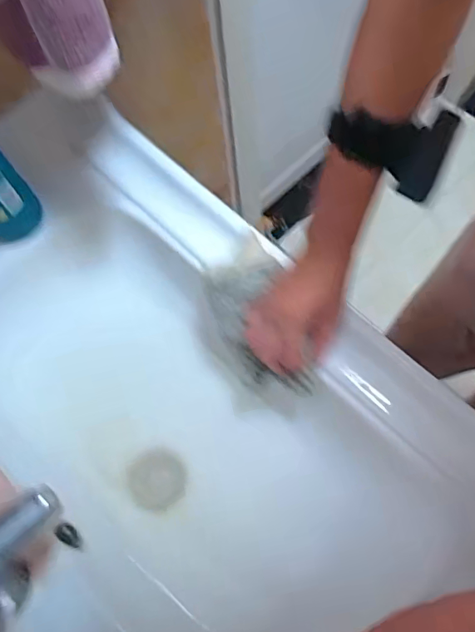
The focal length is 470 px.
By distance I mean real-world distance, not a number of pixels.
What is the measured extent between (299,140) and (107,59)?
1.114m

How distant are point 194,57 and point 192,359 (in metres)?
0.428

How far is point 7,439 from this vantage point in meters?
0.562

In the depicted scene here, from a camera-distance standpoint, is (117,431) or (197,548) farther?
(117,431)

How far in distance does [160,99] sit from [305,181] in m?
0.871

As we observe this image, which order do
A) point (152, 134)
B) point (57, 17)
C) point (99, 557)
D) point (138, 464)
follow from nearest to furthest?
point (57, 17), point (99, 557), point (138, 464), point (152, 134)

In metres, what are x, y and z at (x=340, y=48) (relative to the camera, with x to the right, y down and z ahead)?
(0.267, -0.666, 1.243)

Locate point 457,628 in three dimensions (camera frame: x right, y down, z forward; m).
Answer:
(0.159, 0.225, 0.307)

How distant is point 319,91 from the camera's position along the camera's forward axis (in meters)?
1.319

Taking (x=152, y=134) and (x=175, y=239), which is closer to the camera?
(x=175, y=239)

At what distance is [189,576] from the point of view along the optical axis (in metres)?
0.492

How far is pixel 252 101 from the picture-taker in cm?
125.7

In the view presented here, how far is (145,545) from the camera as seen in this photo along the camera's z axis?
1.696ft

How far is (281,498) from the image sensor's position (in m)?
0.547

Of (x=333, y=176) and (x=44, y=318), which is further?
(x=44, y=318)

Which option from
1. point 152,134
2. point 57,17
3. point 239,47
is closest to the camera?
point 57,17

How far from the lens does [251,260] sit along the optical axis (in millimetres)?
487

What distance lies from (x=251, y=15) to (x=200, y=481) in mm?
993

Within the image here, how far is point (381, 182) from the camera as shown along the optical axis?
40.3 cm

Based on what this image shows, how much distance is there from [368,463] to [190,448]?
225 millimetres

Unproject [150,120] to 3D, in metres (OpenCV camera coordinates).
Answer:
(-0.129, -0.291, 0.757)

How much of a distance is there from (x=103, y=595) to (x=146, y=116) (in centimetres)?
64.9

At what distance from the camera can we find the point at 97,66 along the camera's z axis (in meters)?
0.386
